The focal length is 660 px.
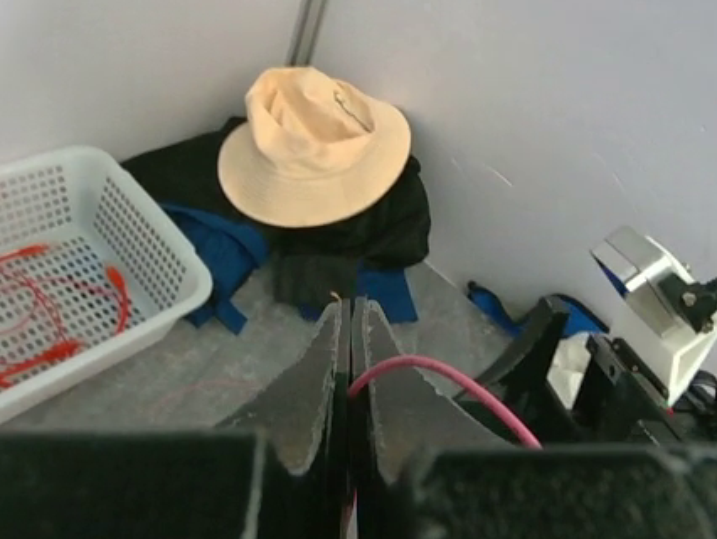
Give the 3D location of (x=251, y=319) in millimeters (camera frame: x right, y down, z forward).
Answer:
(-131, 60, 813)

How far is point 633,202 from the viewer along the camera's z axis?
0.78 metres

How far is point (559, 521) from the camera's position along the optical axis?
3.2 cm

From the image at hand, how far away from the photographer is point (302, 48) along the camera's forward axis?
982 millimetres

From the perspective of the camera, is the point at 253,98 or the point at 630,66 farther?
the point at 253,98

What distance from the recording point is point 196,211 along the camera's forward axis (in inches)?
30.96

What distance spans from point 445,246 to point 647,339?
67.5cm

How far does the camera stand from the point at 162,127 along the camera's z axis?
2.921 ft

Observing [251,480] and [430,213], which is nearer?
[251,480]

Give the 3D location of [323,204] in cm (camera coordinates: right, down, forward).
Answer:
(-4.3, -8.1, 81.4)

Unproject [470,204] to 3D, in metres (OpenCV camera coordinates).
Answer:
(0.158, -0.092, 0.927)

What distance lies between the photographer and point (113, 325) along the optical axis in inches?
28.97

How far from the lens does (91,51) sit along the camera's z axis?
0.72m

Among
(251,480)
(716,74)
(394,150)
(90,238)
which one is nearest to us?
(251,480)

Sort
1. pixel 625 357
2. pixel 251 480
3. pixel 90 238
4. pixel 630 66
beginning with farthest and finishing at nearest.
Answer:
pixel 90 238 → pixel 630 66 → pixel 625 357 → pixel 251 480

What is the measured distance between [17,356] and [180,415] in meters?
0.18

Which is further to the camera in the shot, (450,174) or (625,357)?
(450,174)

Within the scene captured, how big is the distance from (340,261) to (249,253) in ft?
0.36

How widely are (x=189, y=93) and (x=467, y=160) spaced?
391 mm

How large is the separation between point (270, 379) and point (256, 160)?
0.27 meters

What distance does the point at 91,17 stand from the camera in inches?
27.09

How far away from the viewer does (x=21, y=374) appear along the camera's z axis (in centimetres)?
67.0

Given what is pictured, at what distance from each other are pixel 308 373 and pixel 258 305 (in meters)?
0.74
